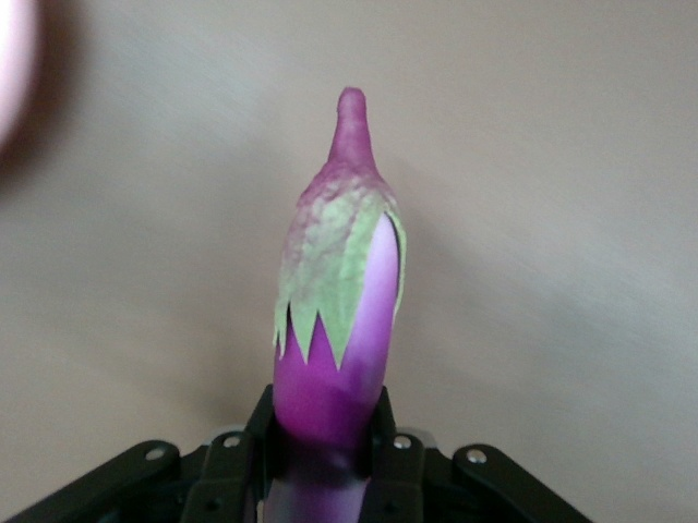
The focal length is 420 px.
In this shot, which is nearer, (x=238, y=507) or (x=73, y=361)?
(x=238, y=507)

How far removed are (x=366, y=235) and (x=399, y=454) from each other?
0.058m

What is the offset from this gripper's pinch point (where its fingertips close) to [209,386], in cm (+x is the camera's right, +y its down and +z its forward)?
(-6.8, 0.4, 6.6)

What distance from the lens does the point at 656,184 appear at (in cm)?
21.3

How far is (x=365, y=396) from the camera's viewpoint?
0.118 meters

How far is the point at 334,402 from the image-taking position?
0.377 feet

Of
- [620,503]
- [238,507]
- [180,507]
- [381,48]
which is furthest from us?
[620,503]

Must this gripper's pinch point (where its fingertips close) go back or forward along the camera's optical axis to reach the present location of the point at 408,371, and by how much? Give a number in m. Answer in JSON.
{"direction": "forward", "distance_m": 0.066}

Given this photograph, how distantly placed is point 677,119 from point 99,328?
12.37 inches

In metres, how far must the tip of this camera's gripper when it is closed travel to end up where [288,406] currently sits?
0.050

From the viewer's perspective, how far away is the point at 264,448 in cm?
12.5

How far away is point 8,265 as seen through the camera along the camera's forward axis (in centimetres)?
21.7

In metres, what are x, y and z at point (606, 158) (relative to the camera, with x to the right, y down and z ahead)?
(0.128, -0.054, 0.210)

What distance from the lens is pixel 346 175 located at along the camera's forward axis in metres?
0.113

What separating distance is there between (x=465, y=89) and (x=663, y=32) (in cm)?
9.7

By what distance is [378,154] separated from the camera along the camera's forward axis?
0.209 meters

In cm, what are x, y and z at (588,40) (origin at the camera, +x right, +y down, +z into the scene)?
(11.3, -10.8, 20.0)

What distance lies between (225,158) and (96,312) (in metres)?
0.107

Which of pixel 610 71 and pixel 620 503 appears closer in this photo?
pixel 610 71

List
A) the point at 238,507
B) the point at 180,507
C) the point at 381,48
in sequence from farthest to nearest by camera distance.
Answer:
the point at 381,48, the point at 180,507, the point at 238,507

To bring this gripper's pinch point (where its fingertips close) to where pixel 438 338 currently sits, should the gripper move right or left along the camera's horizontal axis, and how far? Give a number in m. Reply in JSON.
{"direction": "right", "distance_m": 0.057}

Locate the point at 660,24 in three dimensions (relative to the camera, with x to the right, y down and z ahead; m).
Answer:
(0.146, -0.114, 0.199)

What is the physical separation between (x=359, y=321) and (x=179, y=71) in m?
0.164

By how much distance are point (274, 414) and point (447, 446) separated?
140 mm

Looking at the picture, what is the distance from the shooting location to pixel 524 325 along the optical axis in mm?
226

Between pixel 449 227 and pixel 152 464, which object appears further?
pixel 449 227

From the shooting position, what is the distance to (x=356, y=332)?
11.0 cm
